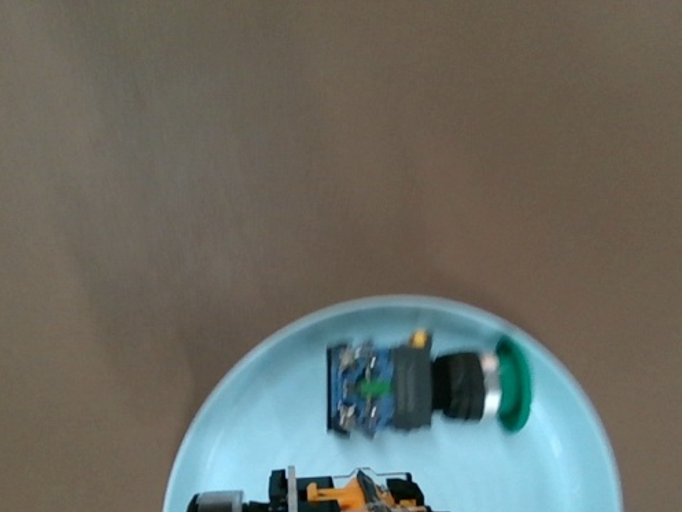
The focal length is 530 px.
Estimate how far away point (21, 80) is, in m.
0.215
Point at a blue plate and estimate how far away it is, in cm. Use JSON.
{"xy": [533, 494], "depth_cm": 23.0}
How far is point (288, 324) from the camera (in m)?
0.225
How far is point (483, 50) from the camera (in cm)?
23.8
